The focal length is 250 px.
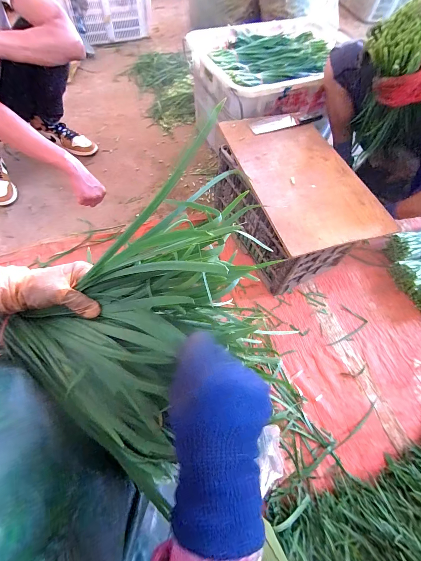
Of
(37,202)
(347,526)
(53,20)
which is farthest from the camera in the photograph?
(37,202)

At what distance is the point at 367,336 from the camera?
2.649ft

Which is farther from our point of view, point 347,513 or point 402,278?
point 402,278

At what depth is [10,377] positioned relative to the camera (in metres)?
0.25

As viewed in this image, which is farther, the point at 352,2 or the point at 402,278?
the point at 352,2

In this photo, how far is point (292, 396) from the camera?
720 millimetres

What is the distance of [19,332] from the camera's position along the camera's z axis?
32.9cm

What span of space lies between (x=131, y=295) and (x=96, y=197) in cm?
57.7

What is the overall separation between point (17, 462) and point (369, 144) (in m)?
1.14

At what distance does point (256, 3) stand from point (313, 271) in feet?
5.37

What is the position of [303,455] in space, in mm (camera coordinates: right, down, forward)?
(241, 454, 652)

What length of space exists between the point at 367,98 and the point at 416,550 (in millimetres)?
1099

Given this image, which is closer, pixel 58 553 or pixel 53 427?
pixel 58 553

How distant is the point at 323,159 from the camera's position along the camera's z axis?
788 mm

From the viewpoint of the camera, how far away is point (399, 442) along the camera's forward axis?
2.197ft

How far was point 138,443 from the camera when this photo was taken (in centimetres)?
24.9

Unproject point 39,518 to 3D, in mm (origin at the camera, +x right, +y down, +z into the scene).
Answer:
(-130, 181, 191)

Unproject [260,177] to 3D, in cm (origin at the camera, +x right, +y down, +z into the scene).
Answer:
(14.7, -30.1, 73.7)

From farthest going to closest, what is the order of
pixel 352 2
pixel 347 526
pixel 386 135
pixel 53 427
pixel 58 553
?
pixel 352 2
pixel 386 135
pixel 347 526
pixel 53 427
pixel 58 553

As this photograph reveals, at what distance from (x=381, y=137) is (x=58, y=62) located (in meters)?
1.01

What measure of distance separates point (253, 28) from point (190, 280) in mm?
1309

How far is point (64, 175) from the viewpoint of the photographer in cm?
106.3

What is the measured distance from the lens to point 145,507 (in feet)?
0.98
